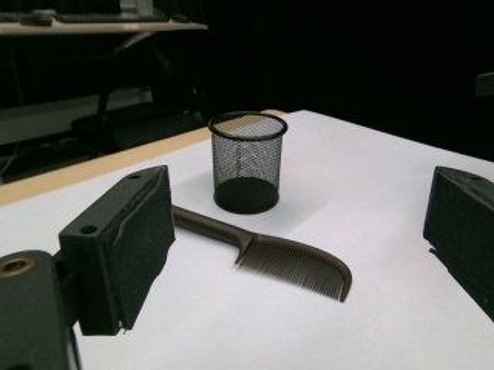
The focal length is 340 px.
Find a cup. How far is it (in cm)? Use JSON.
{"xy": [253, 158], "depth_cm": 36.5}
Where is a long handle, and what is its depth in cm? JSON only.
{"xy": [192, 221], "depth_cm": 35.6}
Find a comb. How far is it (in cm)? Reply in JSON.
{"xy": [283, 258], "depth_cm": 32.6}
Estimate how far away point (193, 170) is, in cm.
48.6
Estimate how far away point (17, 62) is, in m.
1.512
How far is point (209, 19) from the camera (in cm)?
170.7
